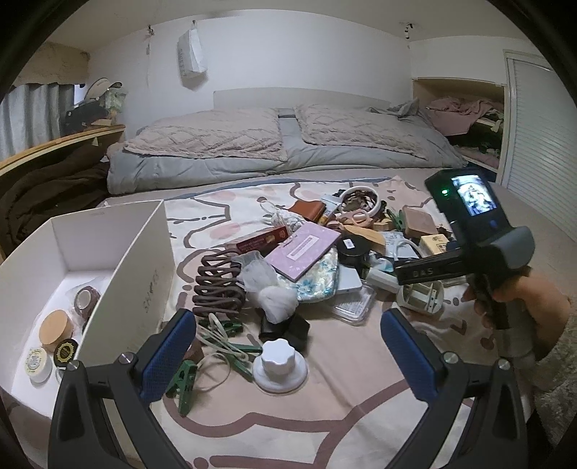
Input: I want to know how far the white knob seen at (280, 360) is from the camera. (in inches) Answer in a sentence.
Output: The white knob seen at (280, 360) lies at roughly 6.6 inches from the camera.
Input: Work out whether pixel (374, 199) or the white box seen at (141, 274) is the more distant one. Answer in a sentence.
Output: Ranking pixel (374, 199) and the white box seen at (141, 274) by depth, the farther comes out as pixel (374, 199).
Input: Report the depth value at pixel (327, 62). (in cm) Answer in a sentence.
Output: The estimated depth of pixel (327, 62) from the camera is 99.6 centimetres.
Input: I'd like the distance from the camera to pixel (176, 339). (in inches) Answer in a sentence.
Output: From the lens, pixel (176, 339) is about 3.4 inches away.
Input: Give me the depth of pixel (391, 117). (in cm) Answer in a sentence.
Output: The depth of pixel (391, 117) is 109.7 centimetres.
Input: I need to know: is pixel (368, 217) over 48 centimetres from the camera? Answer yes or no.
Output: no
